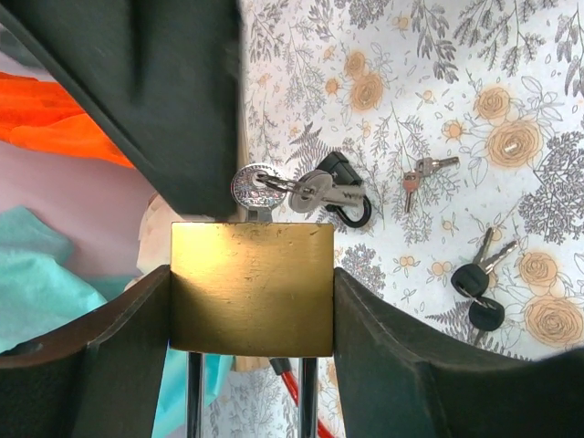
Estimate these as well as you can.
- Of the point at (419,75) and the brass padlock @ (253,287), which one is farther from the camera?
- The point at (419,75).
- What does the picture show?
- A gripper holds a brass padlock above a floral-patterned surface with keys and other items lying around.
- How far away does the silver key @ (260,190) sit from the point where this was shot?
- ~132 millimeters.
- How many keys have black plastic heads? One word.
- Two
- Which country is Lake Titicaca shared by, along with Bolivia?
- Peru
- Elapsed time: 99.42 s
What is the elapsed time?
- The elapsed time is 99.42 s.
